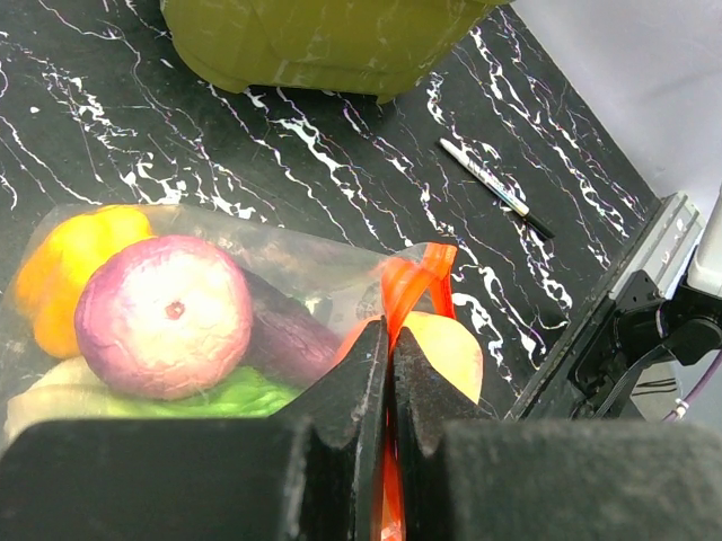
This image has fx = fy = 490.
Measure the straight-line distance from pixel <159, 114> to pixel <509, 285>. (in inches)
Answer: 13.5in
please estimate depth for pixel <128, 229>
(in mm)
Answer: 259mm
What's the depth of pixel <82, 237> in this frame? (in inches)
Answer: 9.9in
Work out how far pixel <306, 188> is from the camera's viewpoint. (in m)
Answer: 0.416m
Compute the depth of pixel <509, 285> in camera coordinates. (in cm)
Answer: 47.9cm
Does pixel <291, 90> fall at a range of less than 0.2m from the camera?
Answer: no
